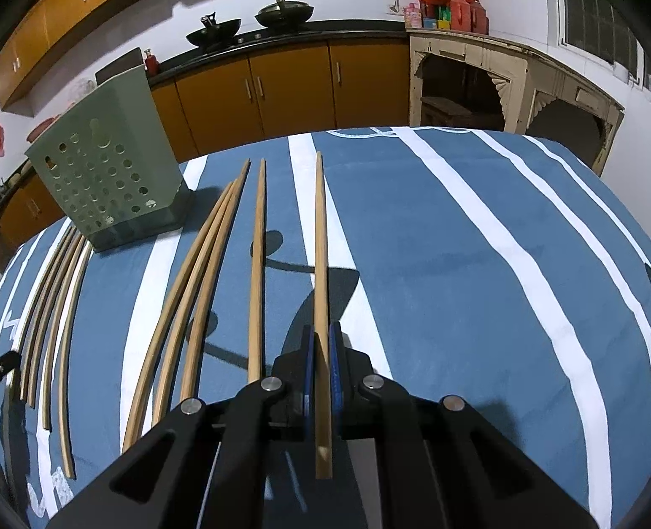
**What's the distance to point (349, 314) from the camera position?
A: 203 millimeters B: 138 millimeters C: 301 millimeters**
B

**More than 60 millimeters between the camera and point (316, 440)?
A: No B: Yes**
B

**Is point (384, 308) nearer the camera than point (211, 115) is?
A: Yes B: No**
A

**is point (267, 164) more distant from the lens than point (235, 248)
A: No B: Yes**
B

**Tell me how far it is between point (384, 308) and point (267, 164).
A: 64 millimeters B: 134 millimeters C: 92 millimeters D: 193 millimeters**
D

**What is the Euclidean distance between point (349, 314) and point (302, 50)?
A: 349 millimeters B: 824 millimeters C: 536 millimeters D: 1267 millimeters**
D

